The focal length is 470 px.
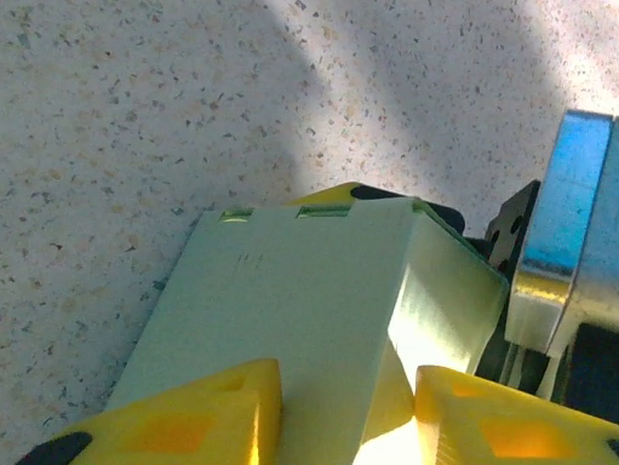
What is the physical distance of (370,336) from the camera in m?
0.09

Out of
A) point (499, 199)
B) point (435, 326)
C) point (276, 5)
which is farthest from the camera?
point (499, 199)

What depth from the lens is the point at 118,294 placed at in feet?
0.53

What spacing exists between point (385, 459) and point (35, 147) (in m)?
0.13

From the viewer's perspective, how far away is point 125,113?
0.16 metres

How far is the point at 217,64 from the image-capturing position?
0.571ft

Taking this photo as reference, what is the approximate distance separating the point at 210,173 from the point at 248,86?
3.7 centimetres

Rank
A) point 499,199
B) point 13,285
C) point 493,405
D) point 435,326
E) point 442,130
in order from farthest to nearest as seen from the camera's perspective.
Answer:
point 499,199 → point 442,130 → point 13,285 → point 435,326 → point 493,405

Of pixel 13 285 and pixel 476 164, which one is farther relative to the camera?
pixel 476 164

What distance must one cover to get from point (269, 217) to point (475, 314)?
0.06m

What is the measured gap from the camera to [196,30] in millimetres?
169

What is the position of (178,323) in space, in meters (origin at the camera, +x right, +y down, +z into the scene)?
(-0.039, 0.027, 0.145)

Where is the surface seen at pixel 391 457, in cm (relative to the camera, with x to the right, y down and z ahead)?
(1.6, 4.3, 9.1)

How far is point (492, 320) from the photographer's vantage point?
4.57 inches

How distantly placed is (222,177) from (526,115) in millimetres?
194

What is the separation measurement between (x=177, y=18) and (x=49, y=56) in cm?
4.4

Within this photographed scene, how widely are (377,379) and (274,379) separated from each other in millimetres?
19

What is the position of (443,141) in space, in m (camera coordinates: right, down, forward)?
(0.069, -0.047, 0.236)

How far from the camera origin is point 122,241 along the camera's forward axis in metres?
0.16

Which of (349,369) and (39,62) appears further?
(39,62)

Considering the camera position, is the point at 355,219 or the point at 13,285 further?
the point at 13,285

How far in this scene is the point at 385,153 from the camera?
8.53 inches

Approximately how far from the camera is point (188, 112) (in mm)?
170
